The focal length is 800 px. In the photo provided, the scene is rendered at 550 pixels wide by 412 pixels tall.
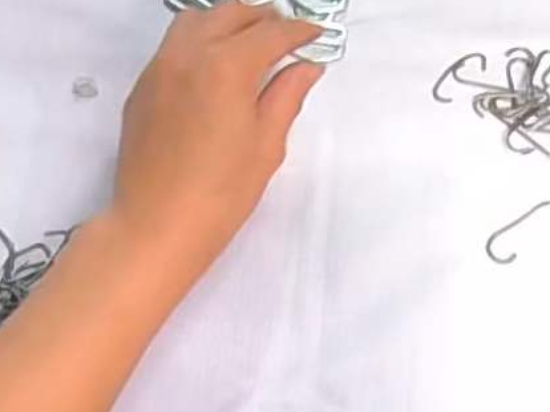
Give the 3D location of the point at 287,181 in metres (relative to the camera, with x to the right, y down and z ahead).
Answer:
(0.006, -0.012, 0.394)

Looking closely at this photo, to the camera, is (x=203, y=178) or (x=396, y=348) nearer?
(x=203, y=178)

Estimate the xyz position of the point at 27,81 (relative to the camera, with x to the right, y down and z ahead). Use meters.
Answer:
(-0.126, -0.063, 0.401)

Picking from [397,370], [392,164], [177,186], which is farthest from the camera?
[392,164]

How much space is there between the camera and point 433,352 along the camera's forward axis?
36.4cm

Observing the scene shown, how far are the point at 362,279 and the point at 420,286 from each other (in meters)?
0.027

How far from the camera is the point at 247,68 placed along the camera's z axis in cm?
31.5

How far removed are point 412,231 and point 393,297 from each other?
0.034 metres

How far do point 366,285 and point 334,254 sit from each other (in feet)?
0.068

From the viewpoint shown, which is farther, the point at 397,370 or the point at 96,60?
the point at 96,60

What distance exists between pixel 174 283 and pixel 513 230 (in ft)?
0.575

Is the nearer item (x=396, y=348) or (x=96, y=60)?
(x=396, y=348)

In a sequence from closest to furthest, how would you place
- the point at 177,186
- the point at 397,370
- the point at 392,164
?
1. the point at 177,186
2. the point at 397,370
3. the point at 392,164

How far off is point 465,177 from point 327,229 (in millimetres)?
73

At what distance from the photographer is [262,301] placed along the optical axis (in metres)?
0.372

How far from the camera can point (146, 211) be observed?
297 mm

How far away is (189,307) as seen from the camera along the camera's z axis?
1.200 feet

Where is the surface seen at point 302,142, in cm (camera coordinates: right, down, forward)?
(1.3, -3.1, 40.1)

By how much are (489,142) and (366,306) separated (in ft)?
0.346

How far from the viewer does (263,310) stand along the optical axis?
37.0 centimetres

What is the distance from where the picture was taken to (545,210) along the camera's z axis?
393 mm

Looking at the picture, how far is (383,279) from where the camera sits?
377 millimetres

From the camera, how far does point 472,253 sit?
383mm
